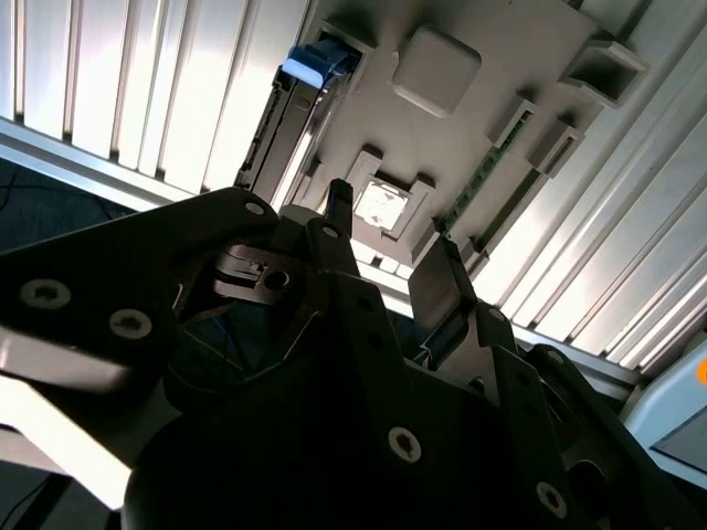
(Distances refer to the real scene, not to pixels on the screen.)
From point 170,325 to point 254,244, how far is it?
4.1 centimetres

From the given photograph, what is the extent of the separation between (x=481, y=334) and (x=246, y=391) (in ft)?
0.21

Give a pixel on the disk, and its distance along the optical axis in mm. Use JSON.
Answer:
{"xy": [282, 126], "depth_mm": 185}

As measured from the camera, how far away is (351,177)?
337 mm

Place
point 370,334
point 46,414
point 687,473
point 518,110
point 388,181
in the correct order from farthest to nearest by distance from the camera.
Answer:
point 687,473 > point 388,181 > point 518,110 > point 370,334 > point 46,414

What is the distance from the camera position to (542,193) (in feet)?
1.14

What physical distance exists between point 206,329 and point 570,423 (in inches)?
60.03

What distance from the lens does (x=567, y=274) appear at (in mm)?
380

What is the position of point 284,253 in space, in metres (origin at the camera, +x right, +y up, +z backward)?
(-0.017, 0.002, -0.109)

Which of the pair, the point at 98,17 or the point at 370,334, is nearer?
the point at 370,334

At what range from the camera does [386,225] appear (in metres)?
0.35

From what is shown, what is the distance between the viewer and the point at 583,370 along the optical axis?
430 millimetres

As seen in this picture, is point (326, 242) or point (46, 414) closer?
point (46, 414)

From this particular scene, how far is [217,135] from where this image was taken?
1.136ft

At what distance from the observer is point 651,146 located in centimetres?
32.2

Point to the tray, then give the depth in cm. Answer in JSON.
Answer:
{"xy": [486, 122], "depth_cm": 31.7}

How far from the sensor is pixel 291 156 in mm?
192

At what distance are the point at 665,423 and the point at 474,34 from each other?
383mm

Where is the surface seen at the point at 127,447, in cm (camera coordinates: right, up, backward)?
(-3.2, -2.6, -6.1)
